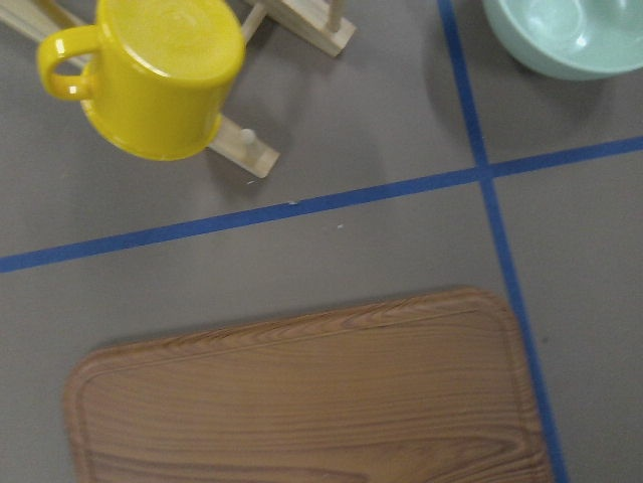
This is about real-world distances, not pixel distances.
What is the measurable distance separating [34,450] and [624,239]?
42.2cm

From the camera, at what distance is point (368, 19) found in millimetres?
327

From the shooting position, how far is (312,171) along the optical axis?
31.9cm

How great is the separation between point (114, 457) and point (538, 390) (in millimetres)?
281

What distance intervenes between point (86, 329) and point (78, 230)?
6.5 centimetres

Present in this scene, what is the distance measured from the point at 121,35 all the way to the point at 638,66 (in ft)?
0.928

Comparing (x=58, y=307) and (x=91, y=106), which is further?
(x=58, y=307)

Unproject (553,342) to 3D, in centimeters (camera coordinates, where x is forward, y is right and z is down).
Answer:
(32.3, 16.0, 6.9)

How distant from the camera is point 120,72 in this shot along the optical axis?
0.208 metres

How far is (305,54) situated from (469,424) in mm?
270

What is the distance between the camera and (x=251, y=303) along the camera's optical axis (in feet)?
1.023

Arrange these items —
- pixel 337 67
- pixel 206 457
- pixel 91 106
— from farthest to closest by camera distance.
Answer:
pixel 337 67 → pixel 206 457 → pixel 91 106

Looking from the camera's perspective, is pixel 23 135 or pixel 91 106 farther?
pixel 23 135

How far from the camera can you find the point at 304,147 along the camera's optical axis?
0.320m

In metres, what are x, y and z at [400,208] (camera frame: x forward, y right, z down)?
(0.321, 0.054, -0.024)

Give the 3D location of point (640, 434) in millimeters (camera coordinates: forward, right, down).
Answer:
(323, 222, 133)

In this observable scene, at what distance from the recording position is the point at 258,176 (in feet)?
1.005

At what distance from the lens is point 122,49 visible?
200mm

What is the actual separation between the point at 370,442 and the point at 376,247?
0.126 m

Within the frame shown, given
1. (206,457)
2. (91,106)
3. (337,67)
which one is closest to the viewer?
(91,106)

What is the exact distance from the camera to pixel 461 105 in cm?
32.7

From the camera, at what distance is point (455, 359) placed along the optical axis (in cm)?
30.4
